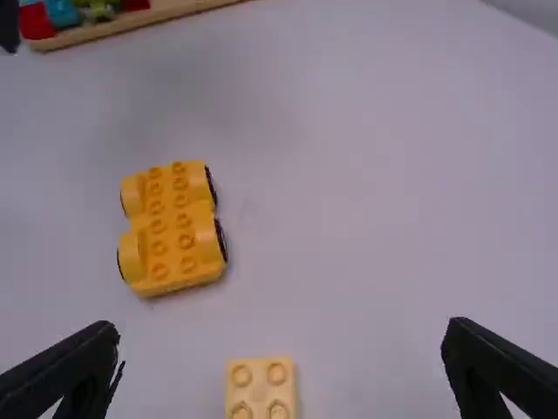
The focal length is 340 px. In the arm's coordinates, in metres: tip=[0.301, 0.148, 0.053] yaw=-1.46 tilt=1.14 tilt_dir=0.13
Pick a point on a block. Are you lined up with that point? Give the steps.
Block: pixel (260, 389)
Going straight down, the gripper lands at: (290, 395)
Gap right in the image ≈ -0.014 m
Gap up in the image ≈ 0.002 m
Image right, in the arm's axes = (cos(yaw), sin(yaw)) = (cos(-1.46), sin(-1.46)) = (0.111, -0.994)
Image up, in the arm's axes = (-sin(yaw), cos(yaw)) = (0.994, 0.111)
Move = gap right × image right + gap up × image up = -0.014 × (0.111, -0.994) + 0.002 × (0.994, 0.111) = (0.000, 0.014) m
Goal = tip + move = (0.301, 0.148) + (0.000, 0.014) = (0.301, 0.162) m
Length of the move = √(0.000² + 0.014²) = 0.014 m
Lined up (within 0.02 m)? 0.014 < 0.02, so yes
